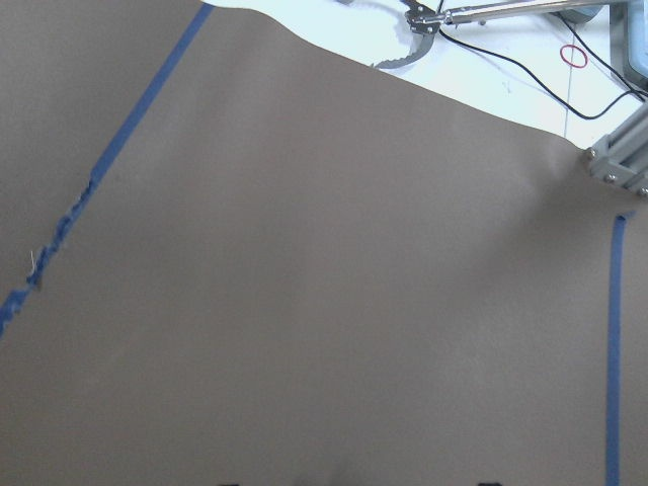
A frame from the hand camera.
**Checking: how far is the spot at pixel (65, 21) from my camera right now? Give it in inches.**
Approximately 15.3 in.

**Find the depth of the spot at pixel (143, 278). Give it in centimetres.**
Approximately 31.1 cm.

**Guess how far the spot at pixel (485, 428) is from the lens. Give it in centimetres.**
Approximately 30.8 cm.

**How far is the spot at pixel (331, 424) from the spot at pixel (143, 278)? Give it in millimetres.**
Approximately 154 mm.

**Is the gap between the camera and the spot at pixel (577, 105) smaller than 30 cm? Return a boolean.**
False

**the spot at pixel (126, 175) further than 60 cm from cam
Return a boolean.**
False

